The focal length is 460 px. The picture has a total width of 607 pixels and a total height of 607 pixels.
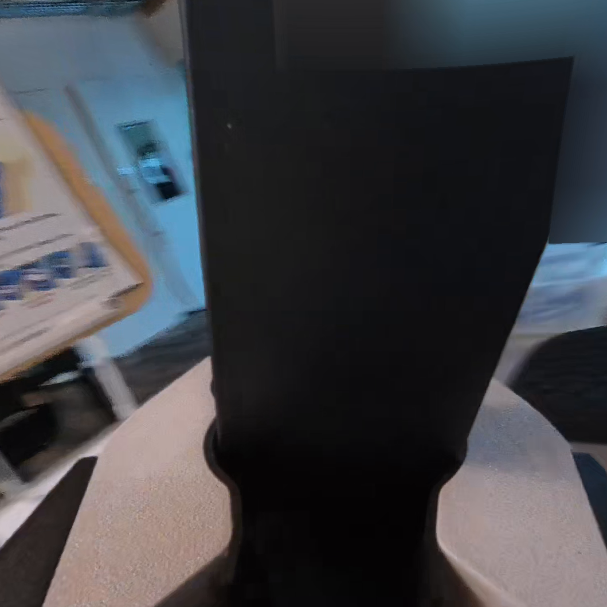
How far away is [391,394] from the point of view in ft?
0.246

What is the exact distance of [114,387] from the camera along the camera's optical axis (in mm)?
561

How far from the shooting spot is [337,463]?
83 millimetres

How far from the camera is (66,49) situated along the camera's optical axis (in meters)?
5.116

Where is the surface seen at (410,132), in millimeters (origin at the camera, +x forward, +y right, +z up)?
(58, 13, 19)

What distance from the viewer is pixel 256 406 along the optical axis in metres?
0.080

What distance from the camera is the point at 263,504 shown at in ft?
0.299

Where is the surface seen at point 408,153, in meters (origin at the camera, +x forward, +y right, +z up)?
(0.059, 0.013, 0.017)

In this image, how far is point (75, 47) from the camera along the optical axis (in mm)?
5174

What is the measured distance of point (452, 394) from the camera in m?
0.073

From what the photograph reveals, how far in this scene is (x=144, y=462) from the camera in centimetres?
8.6
